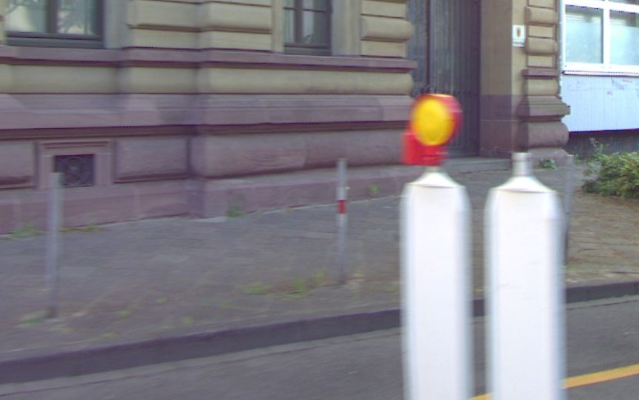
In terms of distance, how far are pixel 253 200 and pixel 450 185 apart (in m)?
3.40

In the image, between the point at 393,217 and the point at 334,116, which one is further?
the point at 334,116

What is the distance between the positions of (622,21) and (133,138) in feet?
38.6

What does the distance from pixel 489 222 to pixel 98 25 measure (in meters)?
4.98

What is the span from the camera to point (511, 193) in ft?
36.3

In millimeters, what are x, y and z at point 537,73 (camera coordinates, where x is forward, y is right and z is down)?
(14670, 3977, -2202)

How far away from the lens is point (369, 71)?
1083cm

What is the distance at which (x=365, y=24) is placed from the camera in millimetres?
10724

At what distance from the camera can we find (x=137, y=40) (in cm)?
910

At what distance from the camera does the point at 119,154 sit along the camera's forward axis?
893 cm

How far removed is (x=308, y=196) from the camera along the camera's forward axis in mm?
9979

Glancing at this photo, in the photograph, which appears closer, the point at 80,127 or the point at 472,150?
the point at 80,127

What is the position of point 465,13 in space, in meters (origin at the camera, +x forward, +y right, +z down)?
(16.18, 2.95, -3.62)

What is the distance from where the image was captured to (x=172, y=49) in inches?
364

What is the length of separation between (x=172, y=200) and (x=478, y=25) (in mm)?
7709

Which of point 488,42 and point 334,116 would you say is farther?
point 488,42

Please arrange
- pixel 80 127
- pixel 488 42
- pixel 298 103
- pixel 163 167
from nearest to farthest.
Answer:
pixel 80 127 → pixel 163 167 → pixel 298 103 → pixel 488 42

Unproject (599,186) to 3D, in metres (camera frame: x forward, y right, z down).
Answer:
(11.56, 3.95, -0.19)

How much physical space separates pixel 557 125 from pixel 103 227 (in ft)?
30.4

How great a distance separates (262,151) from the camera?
381 inches

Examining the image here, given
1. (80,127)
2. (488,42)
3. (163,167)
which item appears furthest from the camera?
(488,42)

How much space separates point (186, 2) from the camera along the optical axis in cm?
937

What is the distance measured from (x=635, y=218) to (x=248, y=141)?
4.59 m
